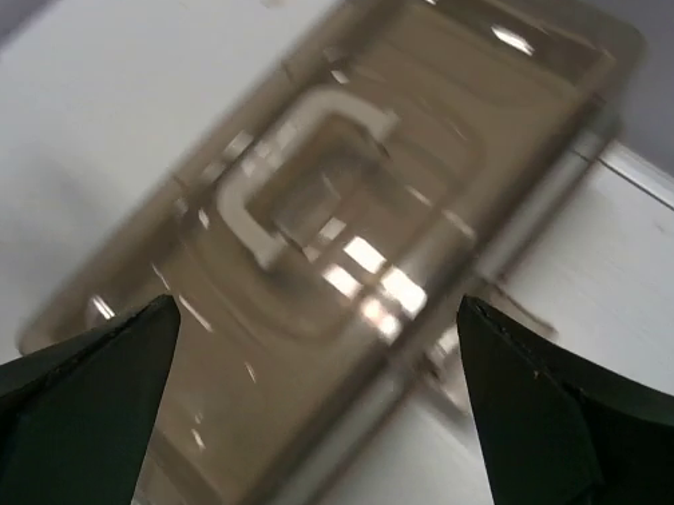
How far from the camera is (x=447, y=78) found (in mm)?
394

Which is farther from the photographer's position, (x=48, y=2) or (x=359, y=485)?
(x=48, y=2)

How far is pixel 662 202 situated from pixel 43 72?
737 mm

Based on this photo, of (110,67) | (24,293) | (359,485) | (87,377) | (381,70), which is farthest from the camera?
(110,67)

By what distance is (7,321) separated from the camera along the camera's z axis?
1.844 ft

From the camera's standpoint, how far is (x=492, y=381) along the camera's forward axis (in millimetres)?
114

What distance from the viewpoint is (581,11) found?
1.174ft

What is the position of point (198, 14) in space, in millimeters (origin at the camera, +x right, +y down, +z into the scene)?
(-175, -302, 659)

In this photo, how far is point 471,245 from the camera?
0.35m

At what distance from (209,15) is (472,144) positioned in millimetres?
443

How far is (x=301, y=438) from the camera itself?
1.104 feet

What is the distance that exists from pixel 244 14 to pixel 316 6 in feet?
0.30

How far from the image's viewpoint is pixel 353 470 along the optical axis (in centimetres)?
45.6

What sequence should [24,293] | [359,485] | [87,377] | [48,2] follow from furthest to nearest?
[48,2], [24,293], [359,485], [87,377]

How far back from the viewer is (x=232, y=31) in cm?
64.0

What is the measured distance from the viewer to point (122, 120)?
0.62 metres

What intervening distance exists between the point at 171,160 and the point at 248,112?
0.806ft

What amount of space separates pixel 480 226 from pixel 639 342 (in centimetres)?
22.3

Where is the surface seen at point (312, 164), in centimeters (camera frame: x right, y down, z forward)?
(-1.9, -6.6, 39.5)

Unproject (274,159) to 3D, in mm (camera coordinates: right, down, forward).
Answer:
(-45, -67, 378)

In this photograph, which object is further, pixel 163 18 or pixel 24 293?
pixel 163 18

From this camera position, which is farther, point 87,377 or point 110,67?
point 110,67

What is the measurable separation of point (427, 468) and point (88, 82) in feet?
1.95
